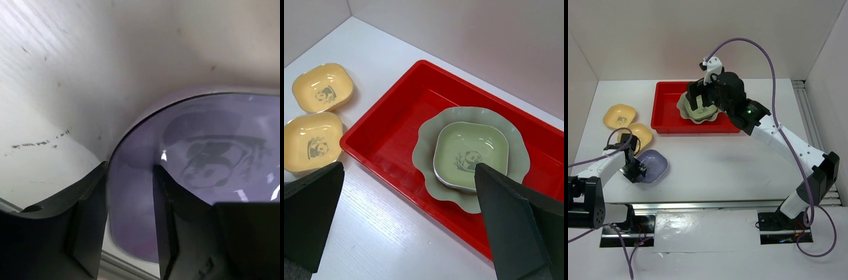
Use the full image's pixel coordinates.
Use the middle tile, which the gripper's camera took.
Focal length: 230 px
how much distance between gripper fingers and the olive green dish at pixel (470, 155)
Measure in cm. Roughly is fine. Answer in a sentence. Distance from the claw tips to the olive green dish at pixel (470, 155) is estimated at 36 centimeters.
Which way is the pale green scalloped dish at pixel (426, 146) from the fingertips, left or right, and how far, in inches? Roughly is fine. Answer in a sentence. Centering the tool tip on the pale green scalloped dish at pixel (426, 146) calls for a sideways translation of 1 inch to the right.
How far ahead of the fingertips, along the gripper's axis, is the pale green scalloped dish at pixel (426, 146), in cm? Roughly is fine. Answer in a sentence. To be level with the pale green scalloped dish at pixel (426, 146), the gripper must still advance 21 centimeters.
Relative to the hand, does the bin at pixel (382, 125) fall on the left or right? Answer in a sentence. Compared with the jaws, the bin at pixel (382, 125) is off to the left.
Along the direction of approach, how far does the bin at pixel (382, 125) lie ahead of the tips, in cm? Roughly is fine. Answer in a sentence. Along where the gripper points, the separation between its tips and the bin at pixel (382, 125) is 29 centimeters.
